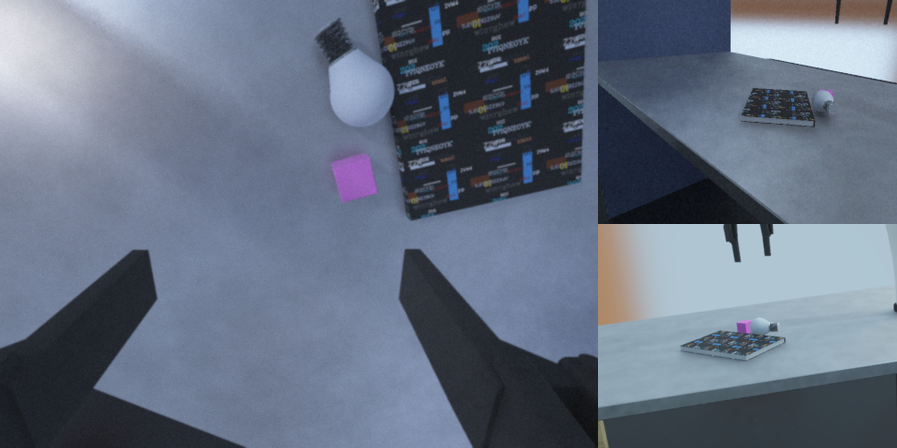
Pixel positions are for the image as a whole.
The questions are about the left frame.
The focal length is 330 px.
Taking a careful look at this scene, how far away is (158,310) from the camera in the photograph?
377 millimetres

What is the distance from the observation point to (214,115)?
0.303 meters

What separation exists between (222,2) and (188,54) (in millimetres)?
50

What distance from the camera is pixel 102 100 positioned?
0.989 feet

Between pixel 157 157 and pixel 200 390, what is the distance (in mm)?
294

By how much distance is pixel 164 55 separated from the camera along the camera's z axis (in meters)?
0.287

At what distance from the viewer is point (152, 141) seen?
31.3cm

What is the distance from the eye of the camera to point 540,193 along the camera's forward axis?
0.321 meters

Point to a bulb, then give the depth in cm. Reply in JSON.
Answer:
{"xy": [353, 77], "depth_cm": 24.7}

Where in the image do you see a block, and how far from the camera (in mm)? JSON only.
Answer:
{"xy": [354, 178], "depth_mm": 287}

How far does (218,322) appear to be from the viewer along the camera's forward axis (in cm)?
38.1

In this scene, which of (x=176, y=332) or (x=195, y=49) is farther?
(x=176, y=332)

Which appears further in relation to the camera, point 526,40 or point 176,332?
point 176,332

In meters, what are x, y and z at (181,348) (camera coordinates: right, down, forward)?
(-0.141, 0.149, 0.395)

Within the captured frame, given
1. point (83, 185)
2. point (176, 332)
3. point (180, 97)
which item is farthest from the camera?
point (176, 332)

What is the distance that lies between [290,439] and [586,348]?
0.377 metres

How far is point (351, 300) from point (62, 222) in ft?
1.045

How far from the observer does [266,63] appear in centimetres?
28.8

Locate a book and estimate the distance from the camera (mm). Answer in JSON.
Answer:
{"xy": [483, 98], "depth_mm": 280}

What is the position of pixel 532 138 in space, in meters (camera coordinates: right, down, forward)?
(0.206, -0.075, 0.290)
